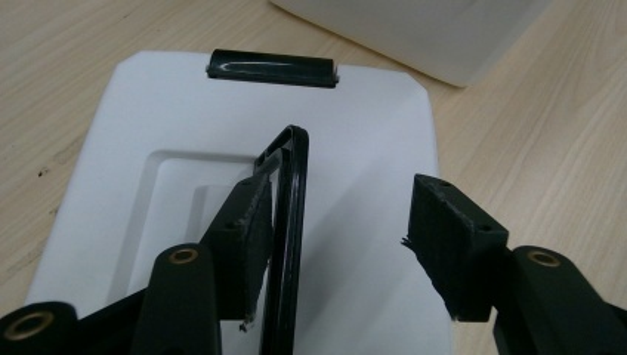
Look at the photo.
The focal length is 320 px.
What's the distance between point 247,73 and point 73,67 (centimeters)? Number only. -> 12.4
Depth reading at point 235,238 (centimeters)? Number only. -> 7.1
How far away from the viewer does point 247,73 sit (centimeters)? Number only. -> 17.1
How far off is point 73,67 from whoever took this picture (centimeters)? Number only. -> 20.4
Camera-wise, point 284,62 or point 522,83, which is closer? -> point 284,62
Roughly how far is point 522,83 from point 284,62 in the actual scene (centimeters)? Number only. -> 16.0
